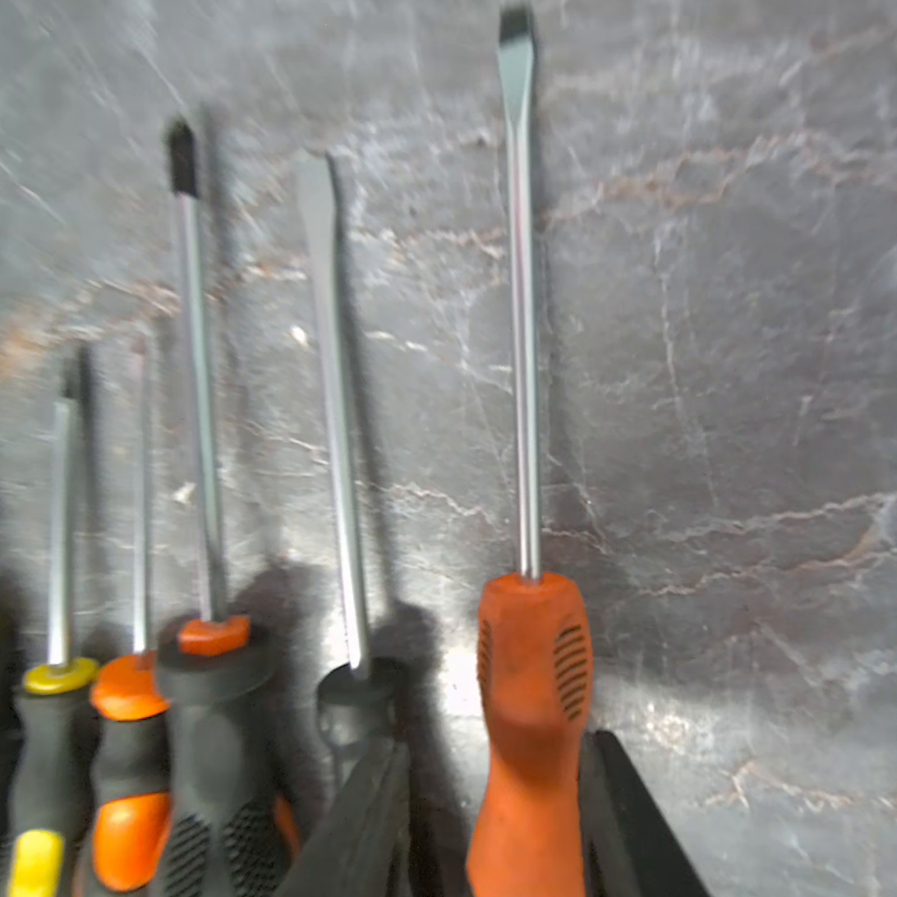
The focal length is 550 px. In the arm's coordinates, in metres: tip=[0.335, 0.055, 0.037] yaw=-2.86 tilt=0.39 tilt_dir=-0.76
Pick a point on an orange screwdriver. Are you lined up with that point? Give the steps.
Orange screwdriver: pixel (531, 655)
Spot straight below the gripper: (499, 755)
Gap right in the picture ~ 0.005 m
Gap up in the picture ~ 0.018 m
Picture right, in the arm's axes = (cos(yaw), sin(yaw)) = (cos(-2.86), sin(-2.86)) = (-0.961, -0.278)
Picture up, in the arm's axes = (-sin(yaw), cos(yaw)) = (0.278, -0.961)
Move = gap right * picture right + gap up * picture up = 0.005 * (-0.961, -0.278) + 0.018 * (0.278, -0.961) = (0.000, -0.019) m
New position = tip + move = (0.335, 0.055) + (0.000, -0.019) = (0.335, 0.036) m
Length of the move = sqrt(0.000**2 + (-0.019)**2) = 0.019 m
Lined up (within 0.02 m)? 0.019 < 0.02, so yes
